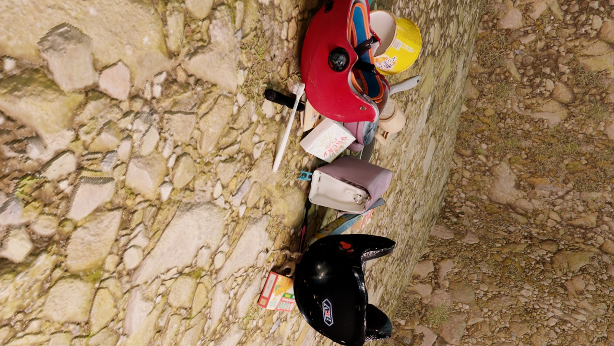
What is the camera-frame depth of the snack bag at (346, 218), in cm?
110.8
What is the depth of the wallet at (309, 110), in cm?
91.1
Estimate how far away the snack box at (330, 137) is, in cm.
96.8
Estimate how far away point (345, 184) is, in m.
1.009
